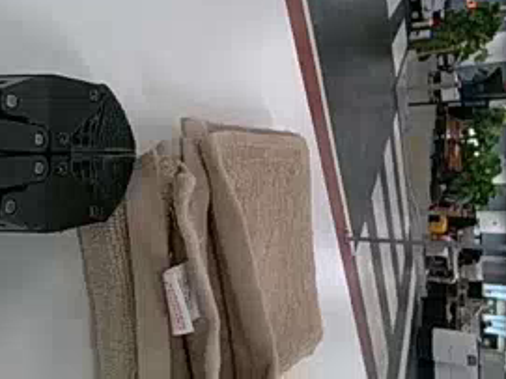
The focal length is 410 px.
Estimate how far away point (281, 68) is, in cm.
40.4
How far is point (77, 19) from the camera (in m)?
0.21
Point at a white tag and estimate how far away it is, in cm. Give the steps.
Pixel: (182, 299)
Edge pixels: (176, 265), (187, 333)
Size in the image = √((187 - 176)² + (333 - 265)²) = 69 px
Physical size ≈ 3.6 cm
Distance from the camera = focal length × physical size / size in the image = 410 × 3.6 / 69 = 21.4 cm
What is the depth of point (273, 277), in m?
0.30
